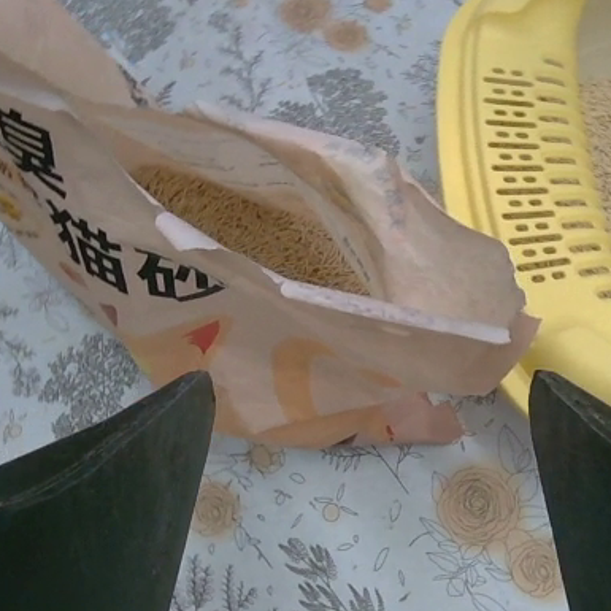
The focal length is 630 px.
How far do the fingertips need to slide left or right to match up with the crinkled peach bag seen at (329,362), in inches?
left: 0.5 in
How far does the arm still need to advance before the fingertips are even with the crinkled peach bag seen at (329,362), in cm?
3.3 cm
